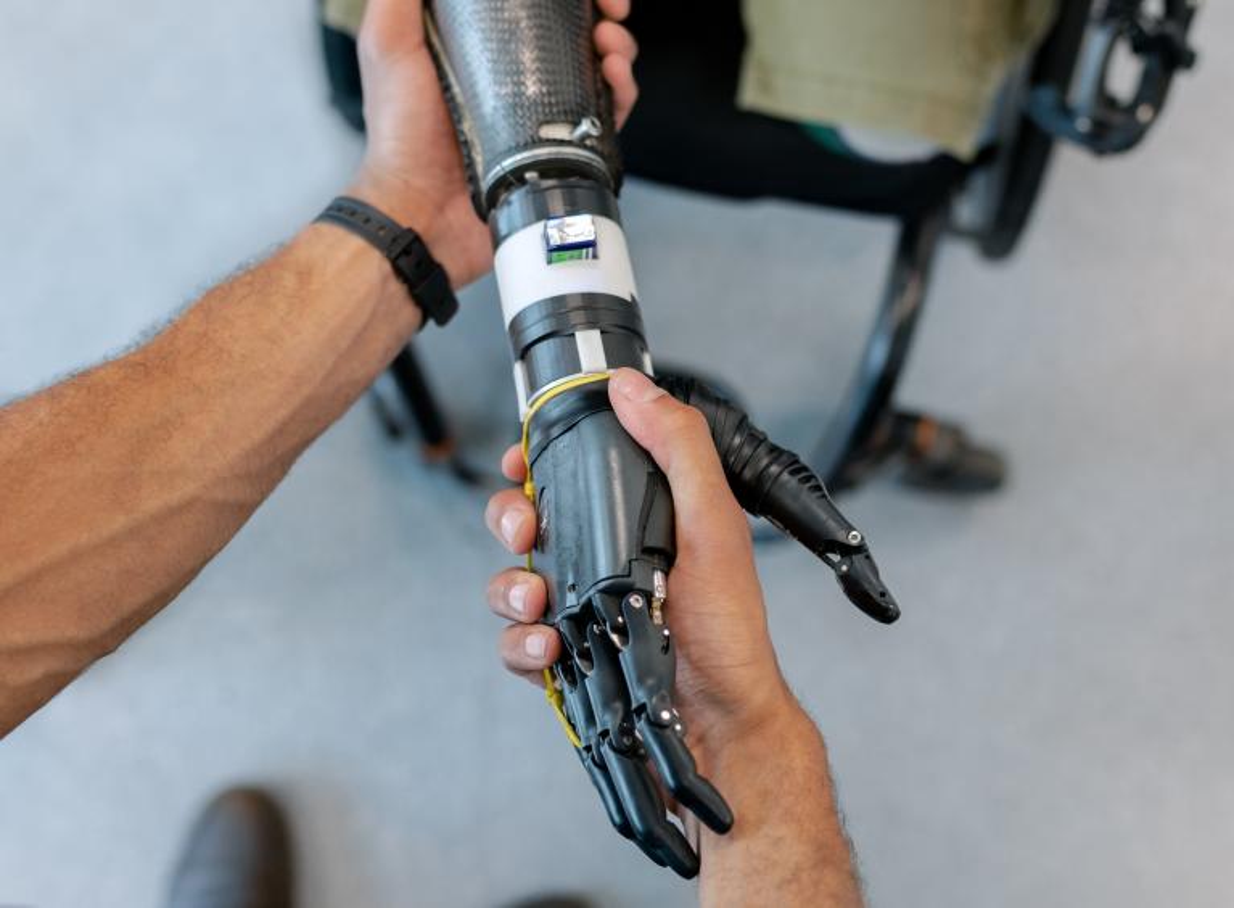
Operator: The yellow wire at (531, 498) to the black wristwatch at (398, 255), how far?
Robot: The distance is about 15.4 cm.
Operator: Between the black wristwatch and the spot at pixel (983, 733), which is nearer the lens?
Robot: The nearer one is the black wristwatch.
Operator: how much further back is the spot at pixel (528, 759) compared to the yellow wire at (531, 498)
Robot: 32.1 cm farther.
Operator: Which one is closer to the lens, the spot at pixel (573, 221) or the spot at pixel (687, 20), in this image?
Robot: Going with the spot at pixel (573, 221).
